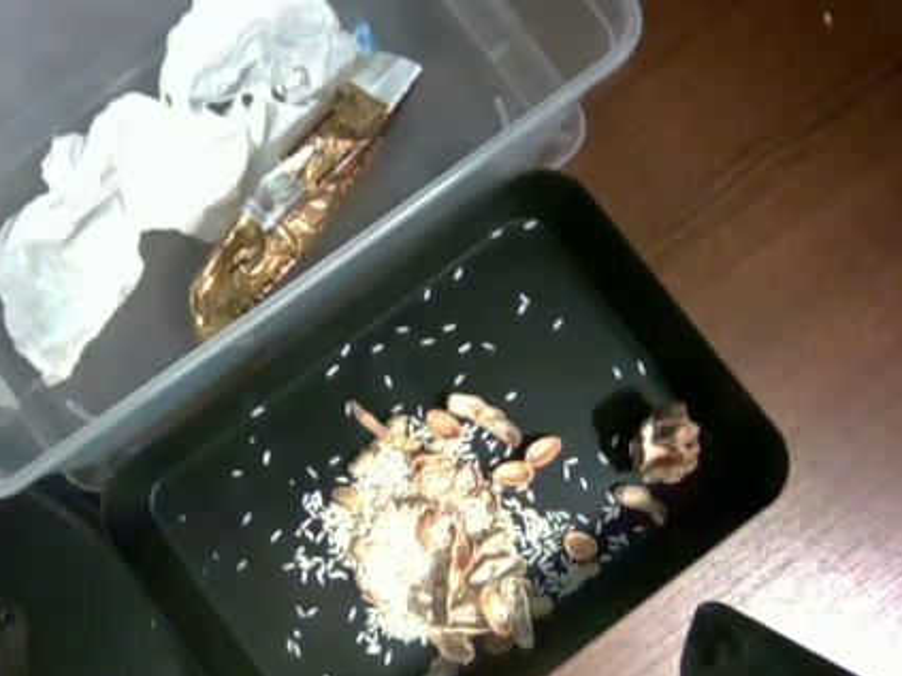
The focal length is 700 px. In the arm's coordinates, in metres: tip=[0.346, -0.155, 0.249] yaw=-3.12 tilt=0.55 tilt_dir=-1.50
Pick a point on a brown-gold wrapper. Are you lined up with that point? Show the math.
Brown-gold wrapper: at (297, 199)
Where the gripper would land: (367, 512)
Gap right in the picture ≈ -0.035 m
Gap up in the picture ≈ 0.153 m
Picture right, in the arm's axes = (cos(yaw), sin(yaw)) = (cos(-3.12), sin(-3.12)) = (-1.000, -0.022)
Picture up, in the arm's axes = (-sin(yaw), cos(yaw)) = (0.022, -1.000)
Move = gap right × picture right + gap up × picture up = -0.035 × (-1.000, -0.022) + 0.153 × (0.022, -1.000) = (0.038, -0.152) m
Goal = tip + move = (0.346, -0.155) + (0.038, -0.152) = (0.384, -0.307) m
Length of the move = √(0.038² + (-0.152)²) = 0.157 m
Lined up (within 0.02 m)? 0.157 ≥ 0.02, so no
